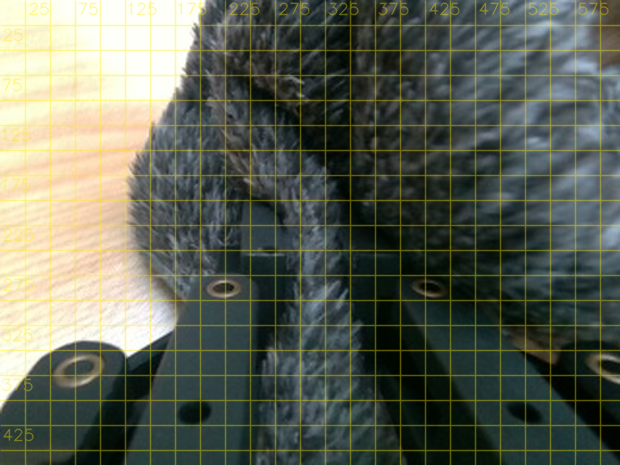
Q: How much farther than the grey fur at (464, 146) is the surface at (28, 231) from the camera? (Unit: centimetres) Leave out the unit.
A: 7.0
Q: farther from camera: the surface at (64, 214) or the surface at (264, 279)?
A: surface at (64, 214)
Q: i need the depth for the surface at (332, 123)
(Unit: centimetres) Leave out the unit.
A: 8.8
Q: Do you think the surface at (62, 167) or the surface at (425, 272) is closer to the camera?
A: surface at (425, 272)
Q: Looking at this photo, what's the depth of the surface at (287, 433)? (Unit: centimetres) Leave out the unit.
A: 7.5
